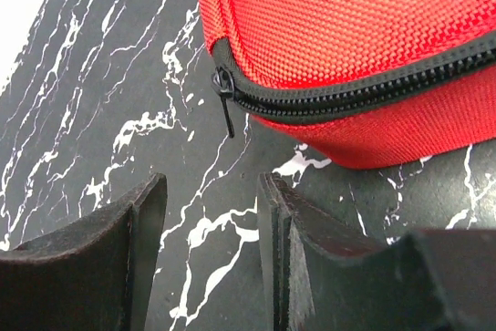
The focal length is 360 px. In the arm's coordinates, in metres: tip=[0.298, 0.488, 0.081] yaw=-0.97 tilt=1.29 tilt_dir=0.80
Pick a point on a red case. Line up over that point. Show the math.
Red case: pixel (364, 34)
Going straight down, the gripper lands at: (277, 199)
Offset right in the picture ≈ 0.074 m
Offset up in the picture ≈ 0.021 m
Picture right, in the arm's axes = (cos(yaw), sin(yaw)) = (cos(-0.97), sin(-0.97)) = (0.565, -0.825)
Picture up, in the arm's axes = (-sin(yaw), cos(yaw)) = (0.825, 0.565)
Move = offset right * picture right + offset up * picture up = 0.074 * (0.565, -0.825) + 0.021 * (0.825, 0.565) = (0.059, -0.049) m
New position = tip + move = (0.298, 0.488) + (0.059, -0.049) = (0.357, 0.439) m
Distance to move = sqrt(0.059^2 + (-0.049)^2) = 0.077 m
Lined up before the move (within 0.02 m)? 0.077 >= 0.02, so no
